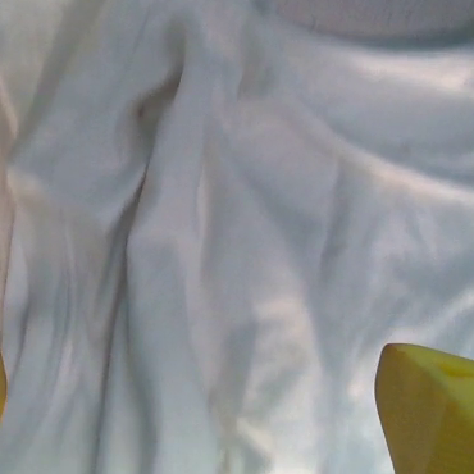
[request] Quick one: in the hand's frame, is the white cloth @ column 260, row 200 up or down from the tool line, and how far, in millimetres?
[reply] 84mm down
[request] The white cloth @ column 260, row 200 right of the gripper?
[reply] yes
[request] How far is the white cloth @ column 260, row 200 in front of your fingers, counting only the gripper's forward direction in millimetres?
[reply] about 220mm
